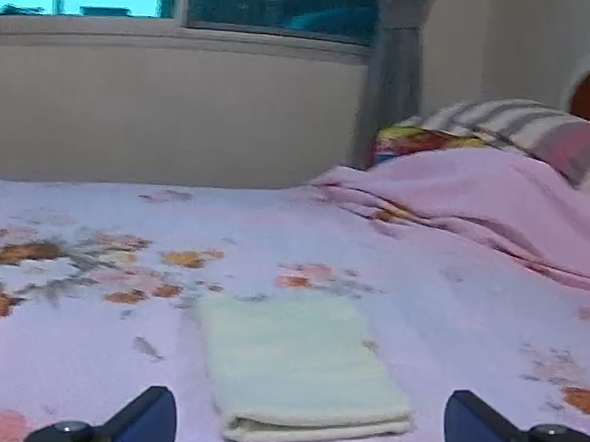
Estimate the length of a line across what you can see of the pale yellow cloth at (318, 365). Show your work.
Actual size ~ 18.1 cm
Edges: (205, 369), (382, 364)
Size in the image = sqrt((382 - 205)**2 + (369 - 364)**2) = 177 px
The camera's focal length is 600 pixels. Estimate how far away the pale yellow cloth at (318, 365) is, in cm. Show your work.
Distance from the camera = focal length * actual size / size in the image = 600 * 18.1 / 177 = 61.4 cm
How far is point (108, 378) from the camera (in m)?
0.568
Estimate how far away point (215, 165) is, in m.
2.194
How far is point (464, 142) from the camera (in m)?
1.299
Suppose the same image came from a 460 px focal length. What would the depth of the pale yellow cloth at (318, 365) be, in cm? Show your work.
Distance from the camera = focal length * actual size / size in the image = 460 * 18.1 / 177 = 47.0 cm
